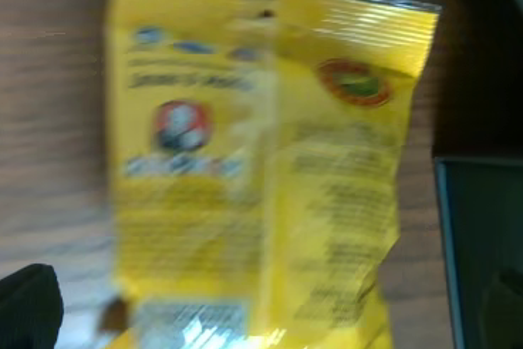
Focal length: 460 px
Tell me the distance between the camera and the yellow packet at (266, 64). around 15.2 cm
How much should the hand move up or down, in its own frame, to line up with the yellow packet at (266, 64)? 2.4 cm up
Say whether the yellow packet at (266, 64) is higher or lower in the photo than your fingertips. higher
